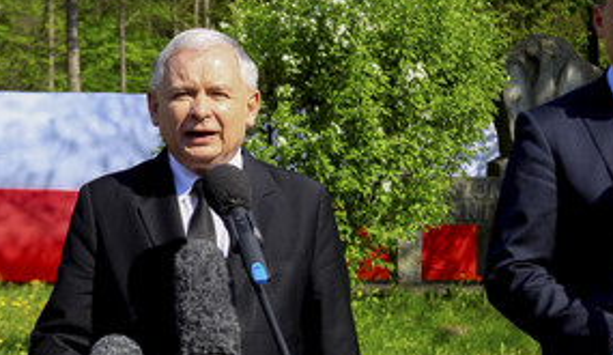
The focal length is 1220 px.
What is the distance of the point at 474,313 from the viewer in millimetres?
13456

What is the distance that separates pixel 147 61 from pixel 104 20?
8.26ft

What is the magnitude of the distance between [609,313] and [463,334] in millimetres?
9325

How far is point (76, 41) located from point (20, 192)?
1577cm

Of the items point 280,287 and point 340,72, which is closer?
point 280,287

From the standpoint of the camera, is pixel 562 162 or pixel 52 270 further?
pixel 52 270

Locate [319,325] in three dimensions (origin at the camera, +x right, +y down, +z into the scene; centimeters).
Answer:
(3, 37, 301)

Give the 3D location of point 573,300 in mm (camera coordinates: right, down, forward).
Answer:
(658, 305, 3073)

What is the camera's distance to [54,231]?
16.4 metres

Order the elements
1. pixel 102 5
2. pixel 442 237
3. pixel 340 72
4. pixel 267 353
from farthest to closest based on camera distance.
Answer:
pixel 102 5
pixel 442 237
pixel 340 72
pixel 267 353

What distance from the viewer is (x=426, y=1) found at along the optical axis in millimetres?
13069

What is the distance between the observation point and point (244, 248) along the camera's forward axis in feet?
7.18

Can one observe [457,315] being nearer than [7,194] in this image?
Yes

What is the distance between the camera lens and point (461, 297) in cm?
1431

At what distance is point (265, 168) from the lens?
3.11 meters

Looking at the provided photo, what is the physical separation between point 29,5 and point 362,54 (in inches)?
1150

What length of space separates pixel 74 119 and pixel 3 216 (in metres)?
1.69

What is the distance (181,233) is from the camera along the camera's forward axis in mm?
2932

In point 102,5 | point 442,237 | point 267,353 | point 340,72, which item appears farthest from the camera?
point 102,5

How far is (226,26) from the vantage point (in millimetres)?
14016

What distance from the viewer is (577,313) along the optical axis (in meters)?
3.02

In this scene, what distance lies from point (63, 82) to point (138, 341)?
42.0m

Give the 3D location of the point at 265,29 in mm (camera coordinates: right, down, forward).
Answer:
(-424, -1513, 12584)
